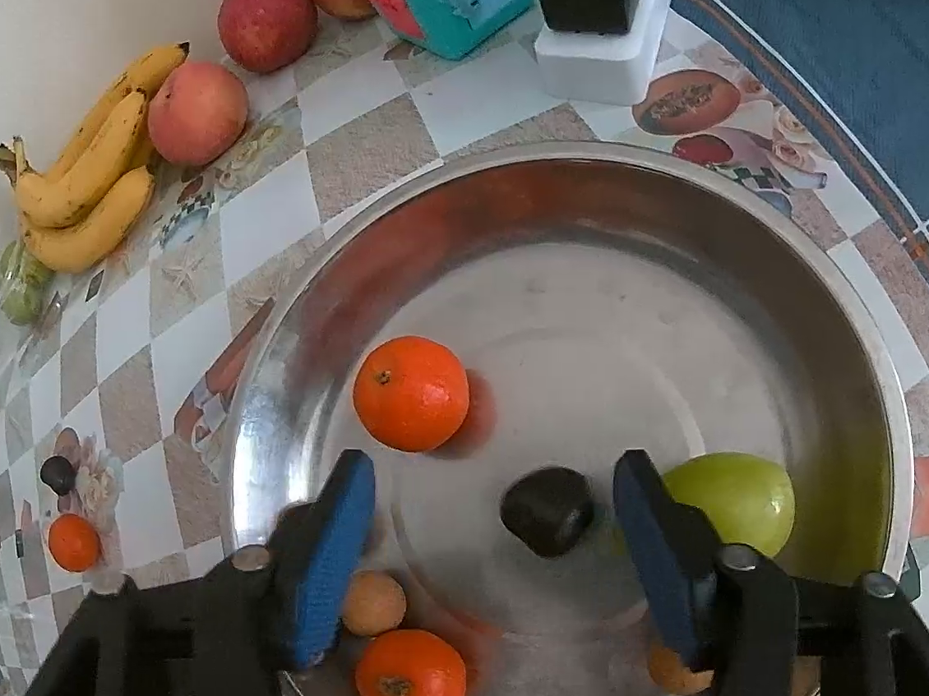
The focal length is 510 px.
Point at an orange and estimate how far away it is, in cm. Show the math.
Pixel: (412, 388)
Edges: (360, 368), (464, 420)
Size in the image = √((464 - 360)² + (420 - 368)²) = 116 px
Real size ≈ 3.9 cm
Distance from the camera = focal length · real size / size in the image = 510 · 3.9 / 116 = 17.1 cm
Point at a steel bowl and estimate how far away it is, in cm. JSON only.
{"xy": [617, 298], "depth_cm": 18.0}
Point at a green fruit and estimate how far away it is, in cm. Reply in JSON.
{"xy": [741, 491], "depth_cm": 11.9}
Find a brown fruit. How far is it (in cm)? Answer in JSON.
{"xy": [376, 599], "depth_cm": 15.2}
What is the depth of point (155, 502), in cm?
22.0
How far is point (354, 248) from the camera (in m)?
0.187
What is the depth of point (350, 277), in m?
0.192
